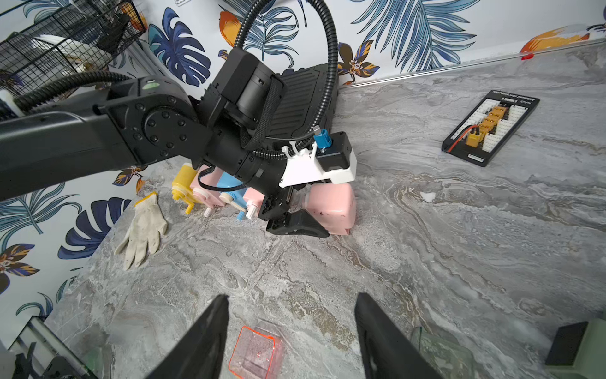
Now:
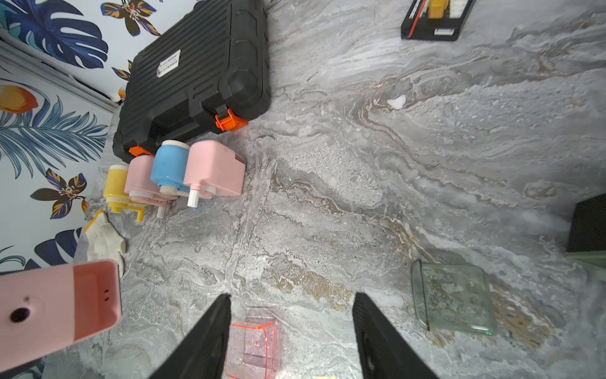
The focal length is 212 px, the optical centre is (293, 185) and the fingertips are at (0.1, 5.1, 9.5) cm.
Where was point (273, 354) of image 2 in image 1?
[271, 368]
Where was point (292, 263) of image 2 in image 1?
[309, 295]
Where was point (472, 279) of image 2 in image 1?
[462, 361]
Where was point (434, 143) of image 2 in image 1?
[452, 239]
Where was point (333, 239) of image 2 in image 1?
[349, 286]
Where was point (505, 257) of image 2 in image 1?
[494, 353]
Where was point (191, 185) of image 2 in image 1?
[251, 201]
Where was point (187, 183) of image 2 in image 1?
[245, 197]
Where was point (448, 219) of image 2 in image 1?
[451, 304]
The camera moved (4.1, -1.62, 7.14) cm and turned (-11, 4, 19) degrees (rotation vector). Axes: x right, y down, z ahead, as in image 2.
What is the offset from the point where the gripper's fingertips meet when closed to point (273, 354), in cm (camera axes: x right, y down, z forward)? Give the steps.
Same point in image 1: (271, 368)
Lens distortion: small
With the camera's turn undone = (271, 368) rotated by (11, -4, -19) degrees = (307, 307)
Parallax in y = 307 - 354 = -47 px
Pixels from centre = 307 - 185 = 122 px
Depth = (focal length * move down - pixels from centre * move ahead) / parallax = (212 * (-1.62) - 122 * 7.14) / (-47) = (-343.44 - 871.08) / (-47) = -1214.52 / (-47) = 25.8 cm
Right of the camera: about -2.5 cm
Down from the camera: about 19.2 cm
From the fingertips = (right, down, depth) - fingertips = (-2.5, 19.2, 25.8) - (0.1, 5.1, 9.5) = (-2.6, 14.1, 16.3) cm
If I closed now, would that point be between the fingertips? no
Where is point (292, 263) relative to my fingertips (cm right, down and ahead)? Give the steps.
Same point in image 1: (309, 295)
Lens distortion: small, but non-square pixels can throw off triangulation
Depth by eye: about 28.0 cm
Right of the camera: about -0.2 cm
Down from the camera: about 9.6 cm
From the fingertips = (right, down, depth) - fingertips = (-0.2, 9.6, 28.0) - (0.1, 5.1, 9.5) = (-0.3, 4.5, 18.5) cm
If I closed now, would that point be between the fingertips? no
